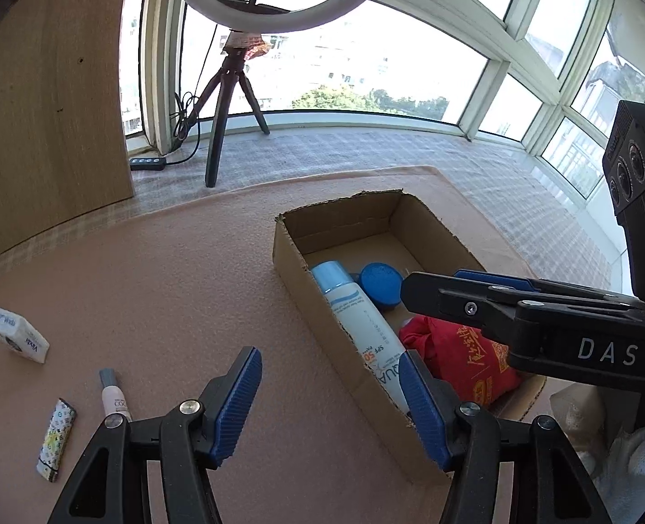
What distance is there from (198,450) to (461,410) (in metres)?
0.076

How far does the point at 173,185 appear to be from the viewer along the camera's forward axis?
0.338 meters

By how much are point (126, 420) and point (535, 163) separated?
5.050 feet

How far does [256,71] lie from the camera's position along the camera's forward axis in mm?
425

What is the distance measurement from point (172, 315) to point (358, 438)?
19.0 cm

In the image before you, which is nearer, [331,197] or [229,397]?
[229,397]

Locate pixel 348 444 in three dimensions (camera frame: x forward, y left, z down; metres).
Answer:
(0.183, -0.020, 0.141)

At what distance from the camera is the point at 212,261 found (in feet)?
0.884

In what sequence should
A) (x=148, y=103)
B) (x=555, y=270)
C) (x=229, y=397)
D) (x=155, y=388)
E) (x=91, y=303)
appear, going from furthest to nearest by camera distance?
(x=555, y=270)
(x=148, y=103)
(x=91, y=303)
(x=155, y=388)
(x=229, y=397)

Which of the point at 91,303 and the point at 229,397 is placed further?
the point at 91,303

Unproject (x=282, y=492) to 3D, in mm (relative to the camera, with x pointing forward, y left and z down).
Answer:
(149, 30, 165)

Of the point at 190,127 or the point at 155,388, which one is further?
the point at 190,127

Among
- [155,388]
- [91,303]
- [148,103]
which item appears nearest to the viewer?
[155,388]

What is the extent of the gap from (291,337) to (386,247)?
16.0 cm

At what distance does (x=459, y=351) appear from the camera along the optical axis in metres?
0.197

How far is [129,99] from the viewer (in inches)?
12.78

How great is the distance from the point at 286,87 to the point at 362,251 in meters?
0.397

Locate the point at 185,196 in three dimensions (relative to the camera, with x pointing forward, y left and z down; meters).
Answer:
(0.326, 0.178, -0.087)

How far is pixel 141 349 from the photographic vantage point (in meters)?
0.194

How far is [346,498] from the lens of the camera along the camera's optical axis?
0.152 meters

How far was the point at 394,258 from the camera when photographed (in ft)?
1.034

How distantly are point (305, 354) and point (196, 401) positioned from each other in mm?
162

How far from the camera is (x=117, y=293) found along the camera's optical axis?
22.0 centimetres
